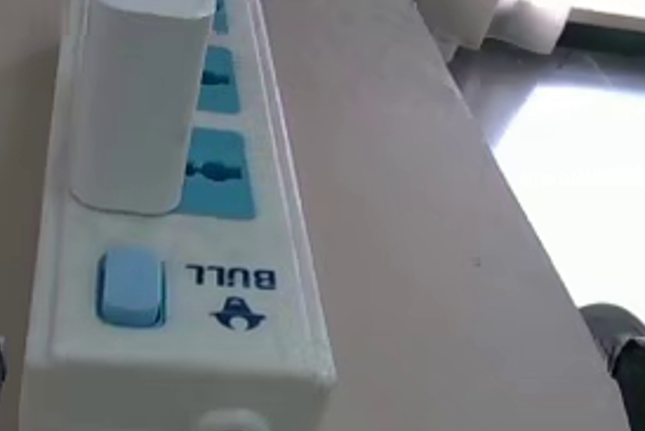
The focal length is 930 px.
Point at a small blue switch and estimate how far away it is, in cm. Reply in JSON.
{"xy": [130, 276], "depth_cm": 17.2}
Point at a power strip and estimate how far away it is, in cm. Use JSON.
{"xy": [177, 328], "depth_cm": 16.9}
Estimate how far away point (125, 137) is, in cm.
17.7
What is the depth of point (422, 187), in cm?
27.9
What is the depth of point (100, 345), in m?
0.163
